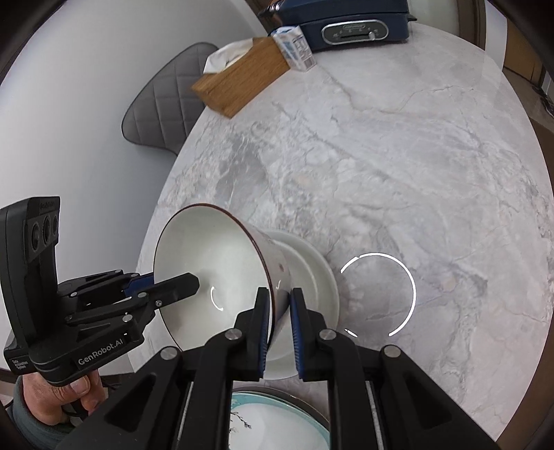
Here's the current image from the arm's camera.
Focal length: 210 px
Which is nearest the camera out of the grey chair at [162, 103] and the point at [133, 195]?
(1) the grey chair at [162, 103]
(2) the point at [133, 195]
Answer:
1
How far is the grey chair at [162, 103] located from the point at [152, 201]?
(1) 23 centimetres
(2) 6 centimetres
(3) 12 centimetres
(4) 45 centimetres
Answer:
4
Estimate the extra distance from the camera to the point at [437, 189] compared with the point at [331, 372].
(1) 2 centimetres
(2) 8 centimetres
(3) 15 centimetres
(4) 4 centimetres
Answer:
3
